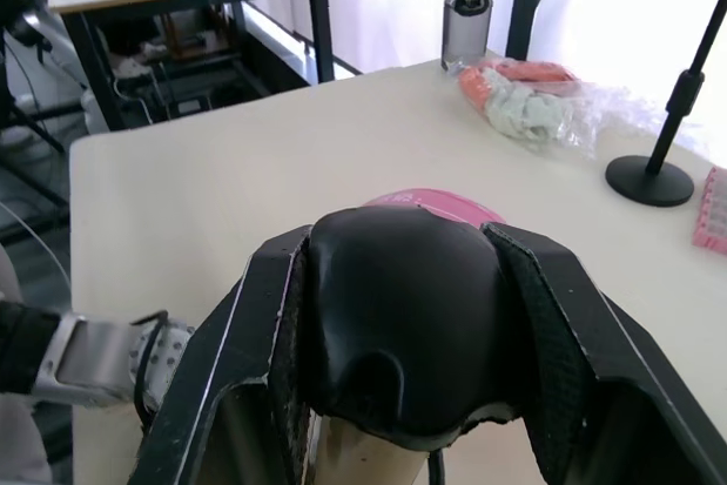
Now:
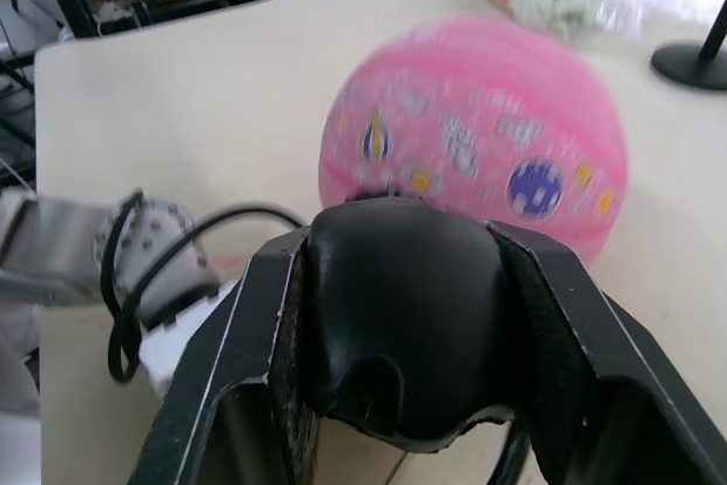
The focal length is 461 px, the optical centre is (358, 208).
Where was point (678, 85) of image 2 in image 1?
[625, 199]
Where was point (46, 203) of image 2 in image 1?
[92, 325]
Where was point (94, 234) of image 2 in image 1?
[128, 350]
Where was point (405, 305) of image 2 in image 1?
on the gripper
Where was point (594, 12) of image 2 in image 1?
[556, 127]
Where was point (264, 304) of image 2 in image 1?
on the gripper
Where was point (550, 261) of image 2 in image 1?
on the gripper
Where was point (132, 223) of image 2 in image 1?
[159, 343]
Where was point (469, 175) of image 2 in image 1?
hidden
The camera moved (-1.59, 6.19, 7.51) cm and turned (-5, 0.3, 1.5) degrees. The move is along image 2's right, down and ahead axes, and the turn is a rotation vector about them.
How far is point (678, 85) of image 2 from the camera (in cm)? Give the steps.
Match in image 1: (625, 199)
Lens distortion: small
Corrected for the turn = (625, 199) rotated by (5, -0.3, -1.5) degrees = (623, 152)
Disparity in y = 152 - 85 = 67 px
Pixels from centre = 152 - 208 = -56 px
Depth = (focal length · move down - pixels from centre · move ahead) / disparity = (461 · 6.19 - (-56) · 7.51) / 67 = (2853.59 - (-420.56)) / 67 = 3274.15 / 67 = 48.9 cm
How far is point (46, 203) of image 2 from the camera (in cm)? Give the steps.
Match in image 1: (92, 325)
Lens distortion: small
Corrected for the turn = (92, 325) rotated by (5, -0.3, -1.5) degrees = (96, 290)
Disparity in y = 290 - 203 = 87 px
Pixels from centre = 290 - 208 = 82 px
Depth = (focal length · move down - pixels from centre · move ahead) / disparity = (461 · 6.19 - 82 · 7.51) / 87 = (2853.59 - 615.82) / 87 = 2237.77 / 87 = 25.7 cm
